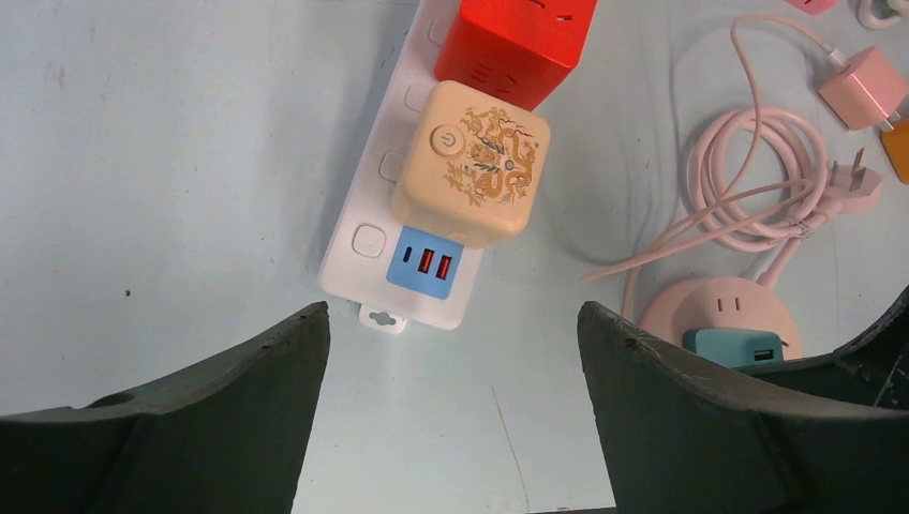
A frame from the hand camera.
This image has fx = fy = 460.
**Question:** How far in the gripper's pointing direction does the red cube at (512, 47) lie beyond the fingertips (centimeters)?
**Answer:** 12.3 centimeters

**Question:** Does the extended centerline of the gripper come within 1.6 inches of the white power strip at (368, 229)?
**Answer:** no

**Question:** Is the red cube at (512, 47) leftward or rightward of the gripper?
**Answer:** right

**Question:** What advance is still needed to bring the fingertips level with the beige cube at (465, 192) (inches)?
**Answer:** 2.4 inches

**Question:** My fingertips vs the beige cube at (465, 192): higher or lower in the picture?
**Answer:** lower

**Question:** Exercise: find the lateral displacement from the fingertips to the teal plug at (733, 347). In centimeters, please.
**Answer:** right 15.1 centimeters

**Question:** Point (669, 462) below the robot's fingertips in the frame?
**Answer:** yes

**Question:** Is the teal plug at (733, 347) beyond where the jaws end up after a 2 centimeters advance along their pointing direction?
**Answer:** yes

